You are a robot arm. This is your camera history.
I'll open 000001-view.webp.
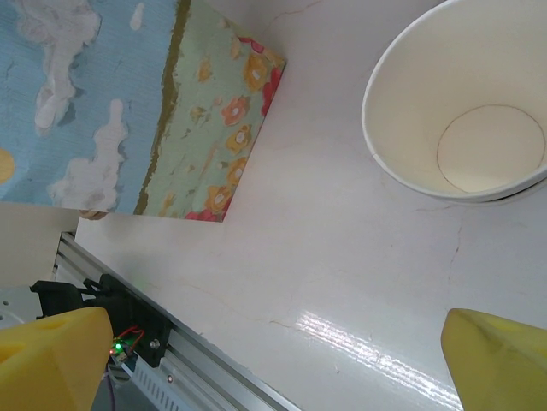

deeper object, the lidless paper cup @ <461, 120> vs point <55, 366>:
The lidless paper cup @ <461, 120>.
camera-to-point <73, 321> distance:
8.1 cm.
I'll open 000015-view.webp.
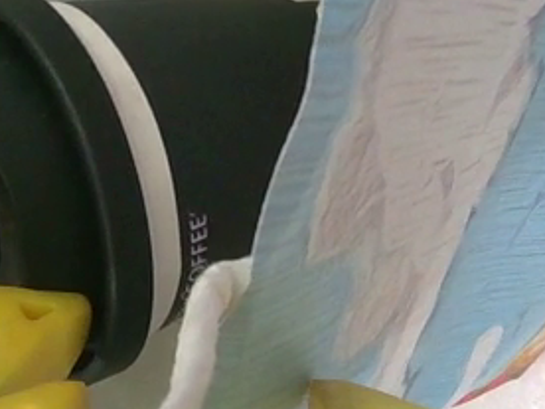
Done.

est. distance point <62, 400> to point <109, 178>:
5.9 cm.
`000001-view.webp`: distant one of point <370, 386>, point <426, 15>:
Point <370, 386>.
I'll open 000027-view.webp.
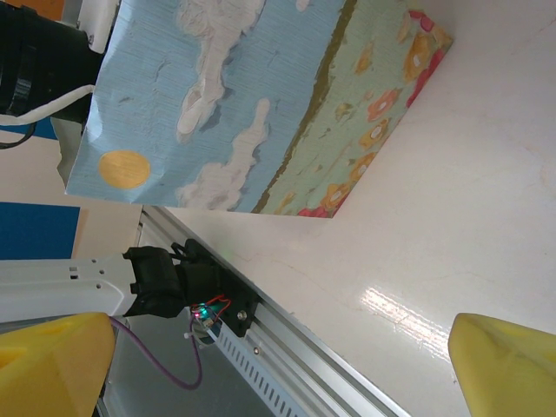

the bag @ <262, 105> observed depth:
22.3 cm.
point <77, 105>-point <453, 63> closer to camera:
Point <77, 105>.
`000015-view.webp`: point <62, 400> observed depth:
8.4 cm.
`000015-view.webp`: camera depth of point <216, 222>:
15.0 cm.
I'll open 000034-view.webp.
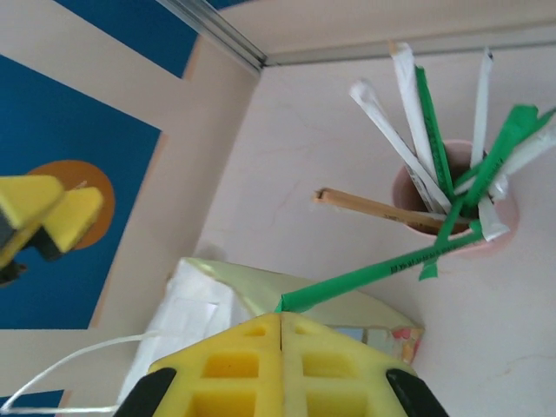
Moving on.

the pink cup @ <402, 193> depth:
34.1 cm.
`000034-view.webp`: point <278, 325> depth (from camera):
8.2 cm.
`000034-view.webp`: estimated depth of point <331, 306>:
30.0 cm.
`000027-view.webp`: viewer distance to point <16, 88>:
18.6 cm.
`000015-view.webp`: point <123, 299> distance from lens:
14.1 cm.
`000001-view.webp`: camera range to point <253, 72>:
35.1 cm.
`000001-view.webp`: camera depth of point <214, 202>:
39.6 cm.
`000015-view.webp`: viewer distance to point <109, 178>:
13.7 cm.
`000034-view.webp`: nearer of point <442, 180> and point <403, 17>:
Point <442, 180>.
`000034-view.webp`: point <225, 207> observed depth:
68.3 cm.
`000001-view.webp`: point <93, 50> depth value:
24.2 cm.
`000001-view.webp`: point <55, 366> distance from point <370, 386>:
28.3 cm.
